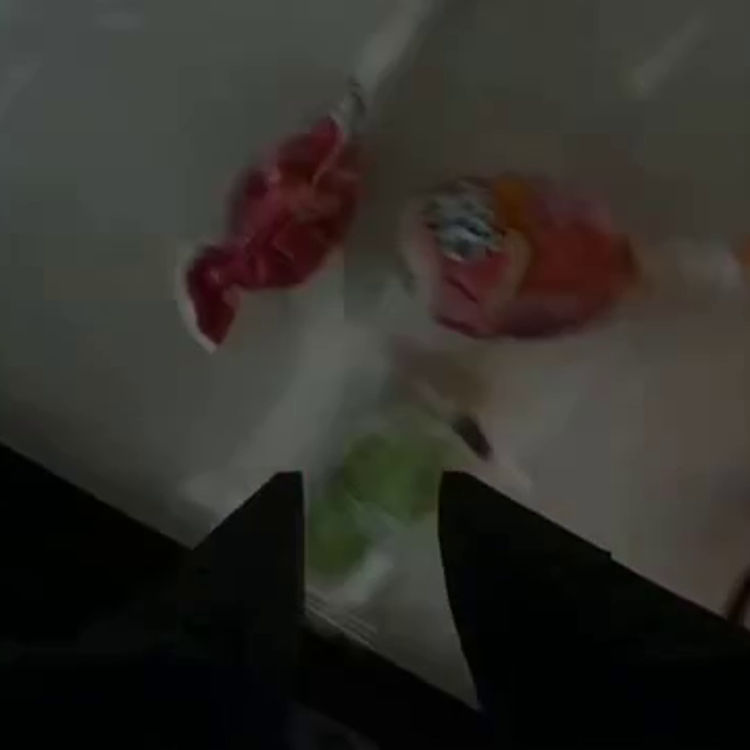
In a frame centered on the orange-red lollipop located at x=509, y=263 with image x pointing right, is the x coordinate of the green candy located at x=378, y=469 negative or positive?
Negative.
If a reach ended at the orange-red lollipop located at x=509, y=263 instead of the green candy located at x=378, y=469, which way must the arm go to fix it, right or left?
Left.
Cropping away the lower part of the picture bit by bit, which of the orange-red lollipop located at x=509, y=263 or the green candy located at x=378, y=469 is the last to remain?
The orange-red lollipop.
